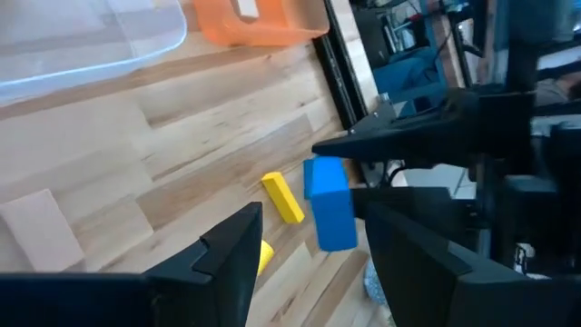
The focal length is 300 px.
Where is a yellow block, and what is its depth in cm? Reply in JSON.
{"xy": [273, 180], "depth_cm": 37.7}
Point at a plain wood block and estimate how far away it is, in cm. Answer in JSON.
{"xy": [33, 216], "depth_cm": 21.4}
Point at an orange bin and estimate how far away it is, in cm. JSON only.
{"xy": [239, 22], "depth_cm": 32.8}
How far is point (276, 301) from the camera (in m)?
0.38
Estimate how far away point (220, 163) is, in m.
0.35
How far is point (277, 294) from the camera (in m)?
0.38
